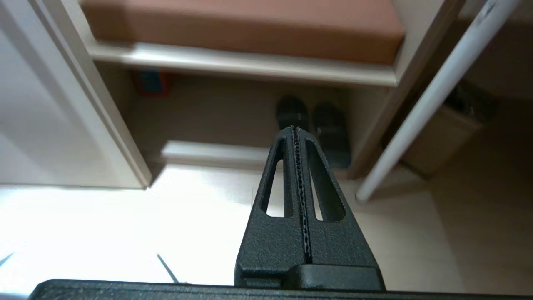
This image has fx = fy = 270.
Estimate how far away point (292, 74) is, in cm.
59.8
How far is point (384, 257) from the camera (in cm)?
79.2
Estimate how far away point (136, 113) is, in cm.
95.9
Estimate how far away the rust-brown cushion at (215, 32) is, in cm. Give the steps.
Physical size ≈ 68.7 cm
Edges: (92, 32), (404, 32)
Size in the image = 404 - 92 = 312 px
Depth = focal length × physical size / size in the image = 270 × 68.7 / 312 = 59.5 cm
